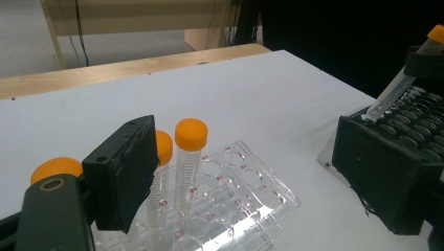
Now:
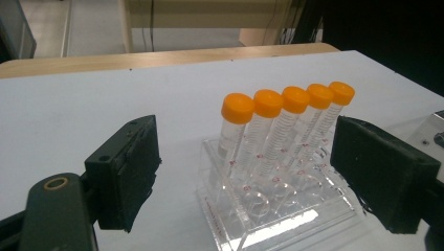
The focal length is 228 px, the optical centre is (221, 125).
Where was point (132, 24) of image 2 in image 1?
[56, 32]
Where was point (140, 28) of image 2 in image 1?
[68, 36]
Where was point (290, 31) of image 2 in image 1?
[233, 30]
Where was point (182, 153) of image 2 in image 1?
hidden
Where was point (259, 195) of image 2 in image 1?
out of view
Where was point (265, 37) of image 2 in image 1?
[208, 37]
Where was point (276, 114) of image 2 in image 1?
hidden
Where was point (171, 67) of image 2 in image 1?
[71, 90]
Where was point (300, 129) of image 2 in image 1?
[182, 172]
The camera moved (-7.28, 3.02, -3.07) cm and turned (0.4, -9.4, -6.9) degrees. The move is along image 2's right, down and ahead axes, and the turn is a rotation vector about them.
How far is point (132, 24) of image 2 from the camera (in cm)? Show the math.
In image 1: (56, 32)
Lens distortion: small
With the camera's turn undone = (56, 32) rotated by (-0.4, 9.4, 6.9) degrees = (118, 27)
Disparity in x = 118 − 132 = -14 px
Pixels from centre = 118 − 221 = -103 px
Depth = (focal length × move right − pixels from centre × move ahead) / disparity = (228 × (-7.28) − (-103) × (-3.07)) / (-14) = (-1659.84 − 316.21) / (-14) = -1976.05 / (-14) = 141.1 cm
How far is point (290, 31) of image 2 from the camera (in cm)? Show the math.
In image 1: (233, 30)
Lens distortion: small
With the camera's turn undone = (233, 30) rotated by (-0.4, 9.4, 6.9) degrees = (283, 34)
Disparity in x = 283 − 290 = -7 px, too small to triangulate
Estimated depth ≈ 183.8 cm
